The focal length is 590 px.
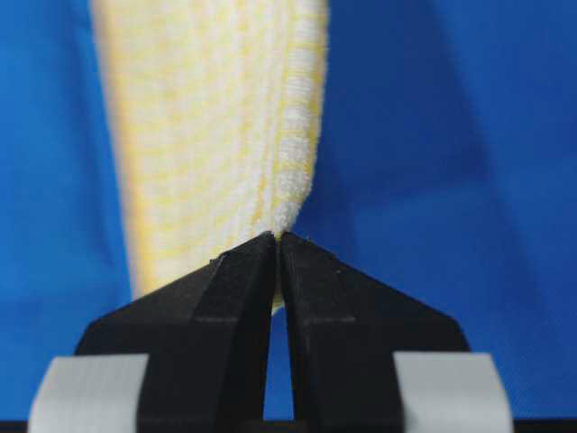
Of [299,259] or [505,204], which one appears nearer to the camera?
[299,259]

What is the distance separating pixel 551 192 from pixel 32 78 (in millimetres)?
260

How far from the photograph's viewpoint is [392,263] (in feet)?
0.871

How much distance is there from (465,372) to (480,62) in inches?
9.27

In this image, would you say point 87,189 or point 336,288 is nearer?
point 336,288

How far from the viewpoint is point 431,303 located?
0.259 m

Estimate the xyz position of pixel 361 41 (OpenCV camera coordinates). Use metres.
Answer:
(0.038, -0.091, 0.292)

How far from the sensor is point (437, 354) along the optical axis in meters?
0.078

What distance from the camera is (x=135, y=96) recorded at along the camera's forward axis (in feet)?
0.929

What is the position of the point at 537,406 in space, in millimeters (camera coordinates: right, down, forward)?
(105, 75, 242)

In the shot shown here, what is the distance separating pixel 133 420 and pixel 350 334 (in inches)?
1.25

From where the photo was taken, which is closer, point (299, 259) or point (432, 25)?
point (299, 259)

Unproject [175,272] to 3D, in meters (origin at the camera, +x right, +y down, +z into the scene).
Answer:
(-0.047, 0.021, 0.253)

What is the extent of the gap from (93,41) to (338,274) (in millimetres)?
240

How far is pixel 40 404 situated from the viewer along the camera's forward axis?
0.071 metres

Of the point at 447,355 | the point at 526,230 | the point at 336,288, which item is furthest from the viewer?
the point at 526,230

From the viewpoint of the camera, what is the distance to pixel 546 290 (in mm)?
253

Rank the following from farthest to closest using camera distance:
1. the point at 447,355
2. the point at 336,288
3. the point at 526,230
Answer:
the point at 526,230 → the point at 336,288 → the point at 447,355

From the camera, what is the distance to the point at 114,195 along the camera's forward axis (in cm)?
28.0

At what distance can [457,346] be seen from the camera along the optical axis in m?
0.080

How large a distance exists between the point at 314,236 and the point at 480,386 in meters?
0.200

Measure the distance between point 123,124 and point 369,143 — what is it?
118mm

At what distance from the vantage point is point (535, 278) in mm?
255
